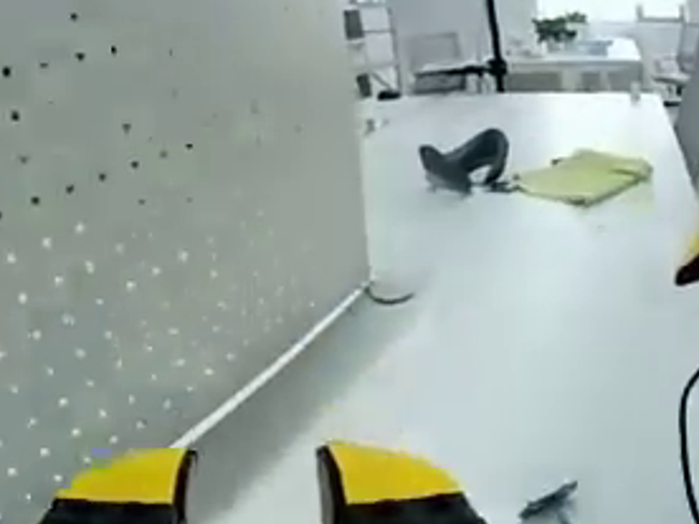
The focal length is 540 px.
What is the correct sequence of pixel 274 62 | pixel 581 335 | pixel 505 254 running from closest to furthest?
pixel 274 62 → pixel 581 335 → pixel 505 254

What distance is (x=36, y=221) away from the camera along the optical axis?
0.270 meters

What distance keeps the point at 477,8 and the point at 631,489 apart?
5.504 metres

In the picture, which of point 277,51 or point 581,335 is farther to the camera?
point 581,335

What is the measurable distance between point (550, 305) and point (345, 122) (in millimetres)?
296

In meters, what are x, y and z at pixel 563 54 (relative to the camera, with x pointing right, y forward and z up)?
(1.536, 3.303, 1.357)

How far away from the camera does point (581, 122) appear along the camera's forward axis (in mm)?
1316

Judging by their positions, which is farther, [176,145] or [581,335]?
[581,335]

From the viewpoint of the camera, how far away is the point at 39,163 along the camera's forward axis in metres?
0.264

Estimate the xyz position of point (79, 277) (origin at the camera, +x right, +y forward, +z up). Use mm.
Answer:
(-165, 302, -13)

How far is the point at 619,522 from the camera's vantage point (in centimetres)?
29.0

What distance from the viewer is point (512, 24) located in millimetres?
5273

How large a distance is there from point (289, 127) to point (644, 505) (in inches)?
16.63

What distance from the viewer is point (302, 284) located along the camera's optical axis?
52.0cm

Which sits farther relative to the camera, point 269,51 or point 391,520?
point 269,51

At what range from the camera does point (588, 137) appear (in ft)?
3.789

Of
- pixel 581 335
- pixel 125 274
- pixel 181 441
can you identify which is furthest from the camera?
pixel 581 335

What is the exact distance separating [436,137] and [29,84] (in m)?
1.176

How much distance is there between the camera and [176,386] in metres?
0.390

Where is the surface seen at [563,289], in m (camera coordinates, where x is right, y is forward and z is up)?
(0.244, 0.576, -0.036)

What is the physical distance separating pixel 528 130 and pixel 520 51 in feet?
7.848

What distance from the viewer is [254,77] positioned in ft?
1.365

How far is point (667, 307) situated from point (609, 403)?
0.579 ft
